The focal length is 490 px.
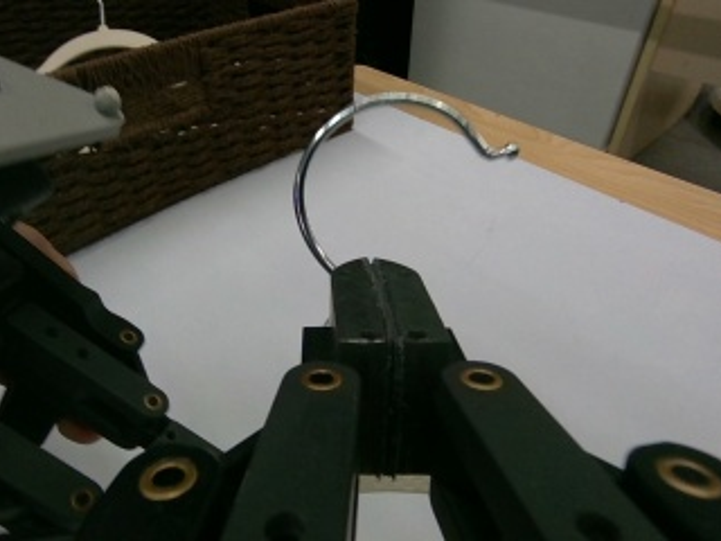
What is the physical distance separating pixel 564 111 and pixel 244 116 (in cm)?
129.7

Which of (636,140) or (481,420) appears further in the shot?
(636,140)

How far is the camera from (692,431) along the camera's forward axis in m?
0.239

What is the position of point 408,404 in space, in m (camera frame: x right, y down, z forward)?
(0.008, 0.022, 0.081)

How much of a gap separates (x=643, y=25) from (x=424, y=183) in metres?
1.141

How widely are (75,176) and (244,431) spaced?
8.16 inches

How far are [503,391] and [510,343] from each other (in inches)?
8.62

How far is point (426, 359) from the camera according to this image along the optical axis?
81 millimetres

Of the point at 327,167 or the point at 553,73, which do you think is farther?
the point at 553,73

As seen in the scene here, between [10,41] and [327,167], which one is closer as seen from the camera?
[327,167]

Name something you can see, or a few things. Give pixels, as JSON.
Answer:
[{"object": "wire hook", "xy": [300, 179]}]

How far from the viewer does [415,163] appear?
425 millimetres

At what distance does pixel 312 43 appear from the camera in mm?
390

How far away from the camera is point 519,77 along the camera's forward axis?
4.807 ft

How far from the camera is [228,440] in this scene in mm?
237

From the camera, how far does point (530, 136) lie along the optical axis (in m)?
0.493

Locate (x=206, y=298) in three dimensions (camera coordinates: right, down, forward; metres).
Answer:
(-0.100, 0.018, 0.310)

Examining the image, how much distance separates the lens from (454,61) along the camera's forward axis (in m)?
1.573
